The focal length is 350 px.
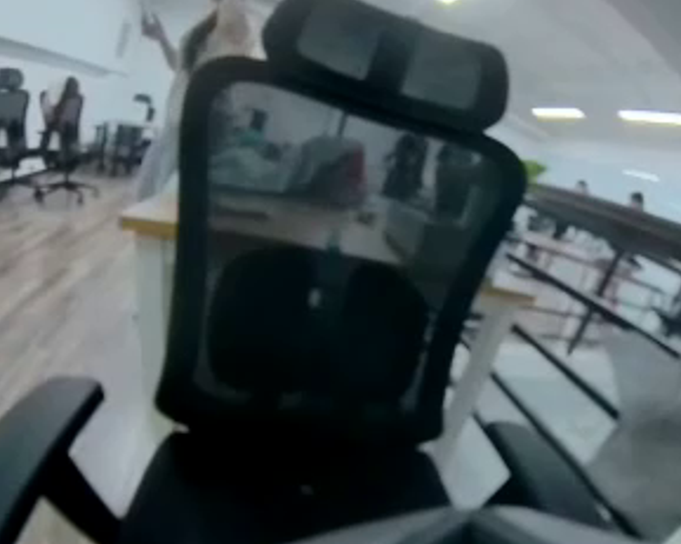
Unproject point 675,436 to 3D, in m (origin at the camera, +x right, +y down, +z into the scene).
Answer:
(0.162, 0.080, 0.110)

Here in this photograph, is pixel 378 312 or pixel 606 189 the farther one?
pixel 606 189

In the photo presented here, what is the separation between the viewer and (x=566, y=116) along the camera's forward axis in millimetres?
5034

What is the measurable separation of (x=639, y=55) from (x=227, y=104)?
15.426 feet

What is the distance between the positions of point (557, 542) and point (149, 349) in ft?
2.350

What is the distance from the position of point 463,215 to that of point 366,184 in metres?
0.155

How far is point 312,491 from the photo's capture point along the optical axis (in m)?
0.487

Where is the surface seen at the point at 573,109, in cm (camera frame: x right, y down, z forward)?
(353.0, -284.2, 477.8)

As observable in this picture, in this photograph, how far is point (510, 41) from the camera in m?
4.111

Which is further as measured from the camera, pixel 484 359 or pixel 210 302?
pixel 484 359

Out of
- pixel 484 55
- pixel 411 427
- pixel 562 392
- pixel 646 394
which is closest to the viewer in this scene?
pixel 646 394

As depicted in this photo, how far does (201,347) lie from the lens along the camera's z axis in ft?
1.678

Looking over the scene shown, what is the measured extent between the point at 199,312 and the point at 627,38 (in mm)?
4702

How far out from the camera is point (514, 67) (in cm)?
465.9

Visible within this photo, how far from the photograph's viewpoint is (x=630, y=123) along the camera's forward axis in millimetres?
4048

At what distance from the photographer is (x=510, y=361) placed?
1.943 meters

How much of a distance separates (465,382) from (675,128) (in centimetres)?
531.0

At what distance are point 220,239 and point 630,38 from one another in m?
4.627

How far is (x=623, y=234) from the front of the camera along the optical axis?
0.584 metres

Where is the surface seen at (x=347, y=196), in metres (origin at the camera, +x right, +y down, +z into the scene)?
(0.008, -0.108, 0.522)

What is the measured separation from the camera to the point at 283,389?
21.02 inches

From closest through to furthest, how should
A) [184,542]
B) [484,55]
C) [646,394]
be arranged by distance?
[646,394] < [184,542] < [484,55]
